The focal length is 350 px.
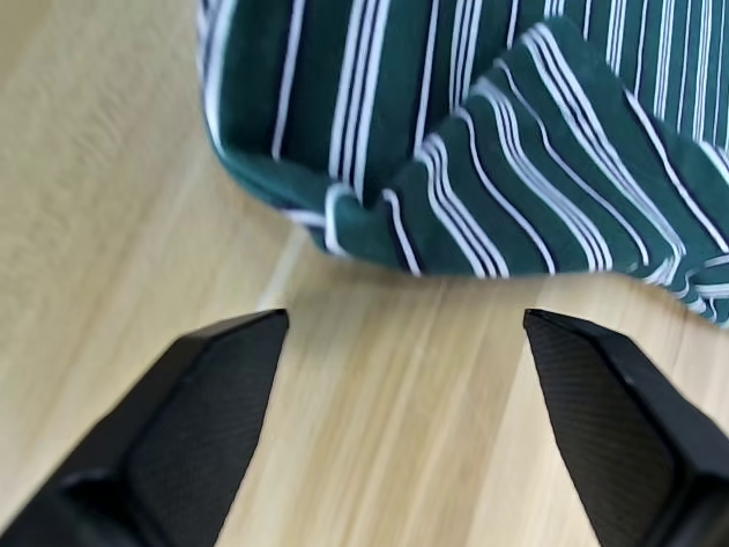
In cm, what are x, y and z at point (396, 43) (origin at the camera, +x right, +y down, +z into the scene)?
(1.0, -7.1, 11.3)

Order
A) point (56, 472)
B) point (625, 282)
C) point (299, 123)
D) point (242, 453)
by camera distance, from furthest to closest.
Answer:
point (625, 282) → point (299, 123) → point (242, 453) → point (56, 472)

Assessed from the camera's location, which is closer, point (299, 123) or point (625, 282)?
point (299, 123)

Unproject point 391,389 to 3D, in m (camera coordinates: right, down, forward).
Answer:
(0.009, 0.038, 0.114)

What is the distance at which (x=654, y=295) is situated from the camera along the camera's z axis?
17.0 centimetres

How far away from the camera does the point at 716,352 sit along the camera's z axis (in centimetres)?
19.6

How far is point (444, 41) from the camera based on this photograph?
120mm

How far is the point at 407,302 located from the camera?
117mm

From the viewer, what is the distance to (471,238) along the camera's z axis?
12.0cm

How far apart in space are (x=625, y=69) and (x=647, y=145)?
0.04 meters

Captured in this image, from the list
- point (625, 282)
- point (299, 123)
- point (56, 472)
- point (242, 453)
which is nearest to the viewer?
point (56, 472)

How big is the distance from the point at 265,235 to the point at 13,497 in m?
0.08

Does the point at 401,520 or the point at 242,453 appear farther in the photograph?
the point at 401,520

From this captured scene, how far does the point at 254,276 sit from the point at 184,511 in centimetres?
5.6

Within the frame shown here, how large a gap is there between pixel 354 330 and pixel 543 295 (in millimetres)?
81

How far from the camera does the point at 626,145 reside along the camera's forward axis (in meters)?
0.15

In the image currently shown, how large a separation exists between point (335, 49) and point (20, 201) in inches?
3.41

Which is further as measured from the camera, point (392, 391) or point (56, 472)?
point (392, 391)

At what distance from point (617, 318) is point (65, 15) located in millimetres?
214

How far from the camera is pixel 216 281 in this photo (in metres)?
0.09

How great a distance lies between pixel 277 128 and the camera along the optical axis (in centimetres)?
10.0

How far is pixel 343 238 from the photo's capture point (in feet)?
0.33

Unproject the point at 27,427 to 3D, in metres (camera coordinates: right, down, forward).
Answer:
(-0.074, 0.034, 0.076)
